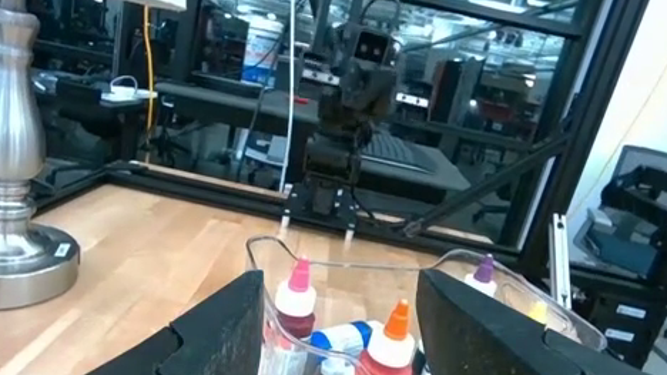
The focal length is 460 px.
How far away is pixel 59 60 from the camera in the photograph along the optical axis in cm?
255.5

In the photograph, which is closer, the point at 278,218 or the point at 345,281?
the point at 345,281

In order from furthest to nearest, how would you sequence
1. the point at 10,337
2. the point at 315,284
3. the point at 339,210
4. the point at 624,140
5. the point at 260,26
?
the point at 624,140, the point at 260,26, the point at 339,210, the point at 315,284, the point at 10,337

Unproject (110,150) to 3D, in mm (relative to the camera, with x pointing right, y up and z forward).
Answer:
(-1173, 194, 2357)

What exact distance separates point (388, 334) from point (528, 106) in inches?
149.71

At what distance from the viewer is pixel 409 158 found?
4.022 ft

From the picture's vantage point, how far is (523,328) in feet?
0.247

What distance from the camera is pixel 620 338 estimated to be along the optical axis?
784 mm

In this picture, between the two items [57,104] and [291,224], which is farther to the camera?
[57,104]

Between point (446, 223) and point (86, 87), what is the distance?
1848 millimetres

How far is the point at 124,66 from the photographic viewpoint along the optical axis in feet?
8.216

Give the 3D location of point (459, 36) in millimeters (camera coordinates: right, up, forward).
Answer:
(967, 1165, 3710)

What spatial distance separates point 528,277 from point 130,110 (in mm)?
1954

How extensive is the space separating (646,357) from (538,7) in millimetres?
3530

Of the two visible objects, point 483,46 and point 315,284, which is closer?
point 315,284

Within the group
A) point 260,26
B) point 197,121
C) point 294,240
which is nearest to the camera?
point 294,240

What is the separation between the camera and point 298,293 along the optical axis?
12.04 inches

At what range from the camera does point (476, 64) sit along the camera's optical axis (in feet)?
12.170

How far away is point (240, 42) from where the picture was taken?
1490mm

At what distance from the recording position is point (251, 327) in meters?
0.084

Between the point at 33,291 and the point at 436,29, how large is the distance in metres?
3.740

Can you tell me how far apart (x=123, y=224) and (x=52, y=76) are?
1.963 m

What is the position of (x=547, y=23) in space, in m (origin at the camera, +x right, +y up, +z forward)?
(1.593, 1.219, 3.614)
